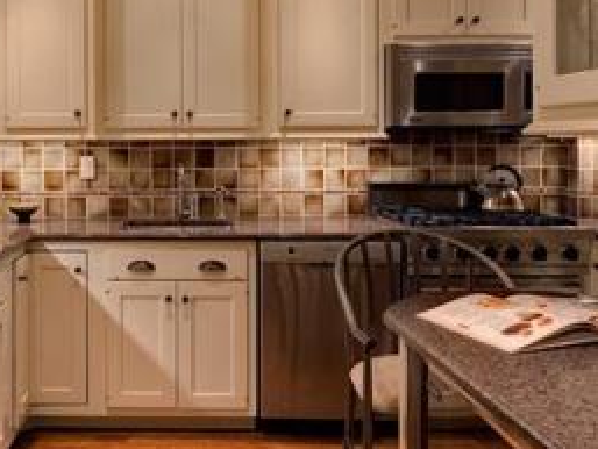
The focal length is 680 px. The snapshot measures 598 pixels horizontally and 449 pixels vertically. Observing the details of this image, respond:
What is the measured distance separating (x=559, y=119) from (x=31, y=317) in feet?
7.59

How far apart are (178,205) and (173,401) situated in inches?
37.9

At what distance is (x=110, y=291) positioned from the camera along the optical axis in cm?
293

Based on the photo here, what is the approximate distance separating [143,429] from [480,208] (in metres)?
1.94

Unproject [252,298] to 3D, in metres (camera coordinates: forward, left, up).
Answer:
(3.03, 0.22, -0.32)

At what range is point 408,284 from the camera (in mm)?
2717

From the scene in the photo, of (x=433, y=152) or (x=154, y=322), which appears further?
(x=433, y=152)

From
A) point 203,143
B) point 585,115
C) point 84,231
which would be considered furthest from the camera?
point 203,143

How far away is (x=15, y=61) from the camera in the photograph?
302cm

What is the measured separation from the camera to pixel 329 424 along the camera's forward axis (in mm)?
3184

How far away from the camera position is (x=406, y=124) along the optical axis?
3263 mm

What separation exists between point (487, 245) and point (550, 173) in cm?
97

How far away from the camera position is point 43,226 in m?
3.10

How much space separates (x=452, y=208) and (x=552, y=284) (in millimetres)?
705

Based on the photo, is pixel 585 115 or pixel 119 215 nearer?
pixel 585 115

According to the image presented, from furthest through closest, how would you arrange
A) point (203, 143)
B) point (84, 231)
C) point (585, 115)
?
point (203, 143), point (84, 231), point (585, 115)

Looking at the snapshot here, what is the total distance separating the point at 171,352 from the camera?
9.89ft

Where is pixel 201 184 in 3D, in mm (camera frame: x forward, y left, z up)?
(3518, 519, 209)

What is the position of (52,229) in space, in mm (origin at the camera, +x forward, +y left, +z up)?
(3018, 1140, -25)

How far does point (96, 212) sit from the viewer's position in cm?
344

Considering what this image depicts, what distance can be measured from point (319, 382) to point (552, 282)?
1051 mm

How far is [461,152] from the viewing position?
12.0 ft

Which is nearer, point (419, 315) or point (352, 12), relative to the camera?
point (419, 315)
